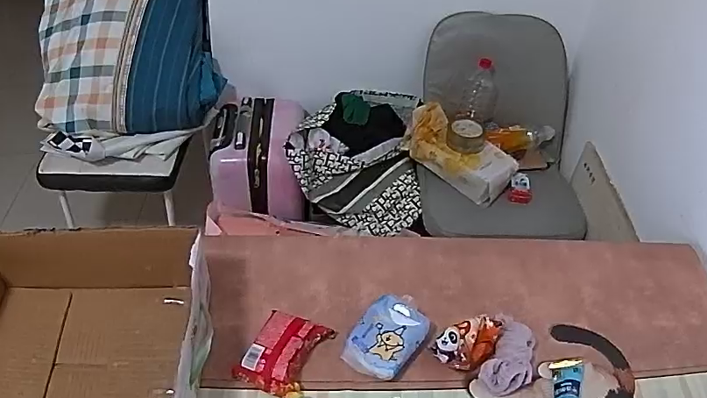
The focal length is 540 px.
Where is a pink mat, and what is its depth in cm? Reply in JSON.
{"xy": [501, 280], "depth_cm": 77.2}
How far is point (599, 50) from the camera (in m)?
1.224
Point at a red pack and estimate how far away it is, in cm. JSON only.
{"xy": [282, 345], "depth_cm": 64.5}
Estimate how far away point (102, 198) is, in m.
1.701
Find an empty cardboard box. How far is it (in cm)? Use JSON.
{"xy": [72, 332], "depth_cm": 61.1}
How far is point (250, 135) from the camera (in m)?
1.269
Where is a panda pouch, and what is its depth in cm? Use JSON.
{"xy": [468, 343], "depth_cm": 67.5}
